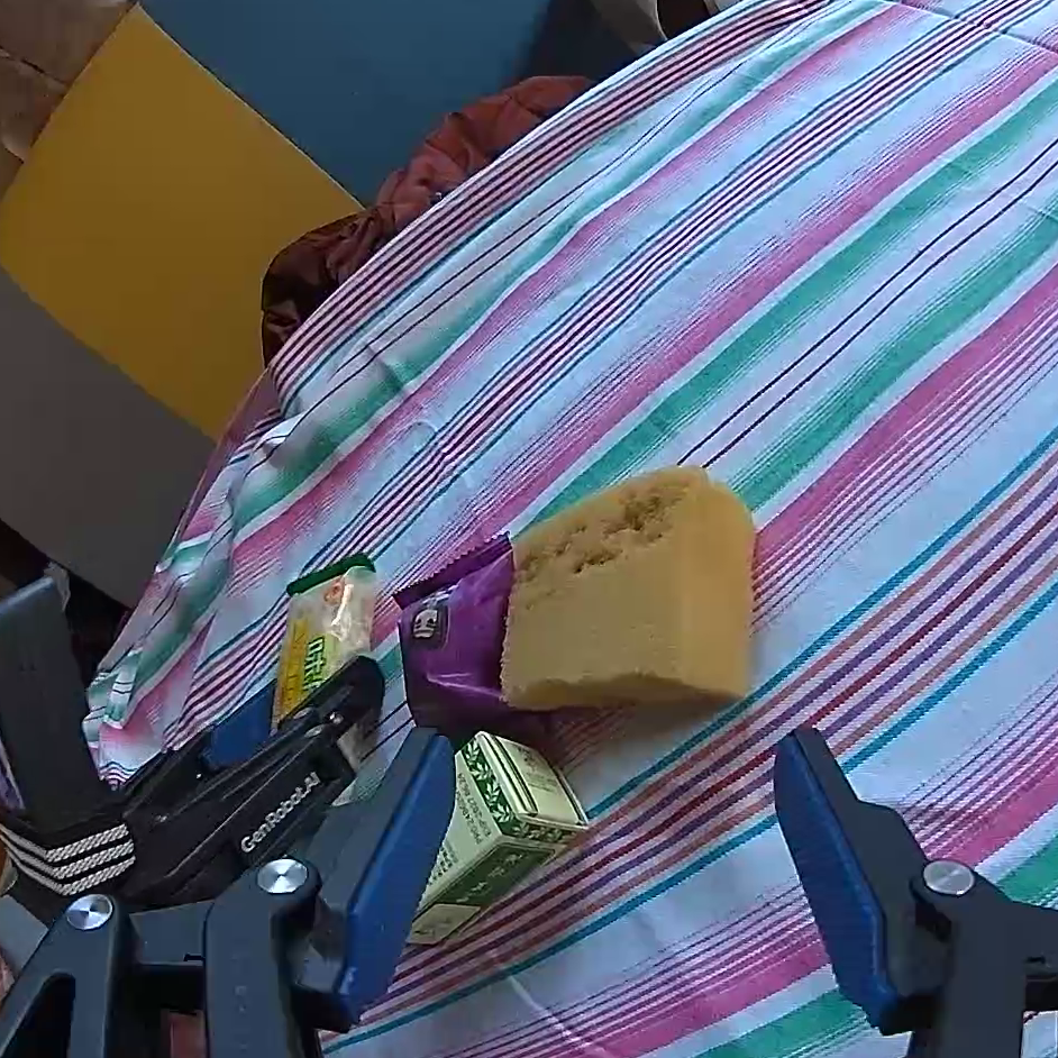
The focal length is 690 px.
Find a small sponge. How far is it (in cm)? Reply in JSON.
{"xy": [630, 600], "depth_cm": 17.1}
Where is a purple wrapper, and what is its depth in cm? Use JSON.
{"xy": [449, 614], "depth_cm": 20.4}
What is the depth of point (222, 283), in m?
0.706
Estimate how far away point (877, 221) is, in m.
0.213
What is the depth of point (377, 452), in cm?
31.7
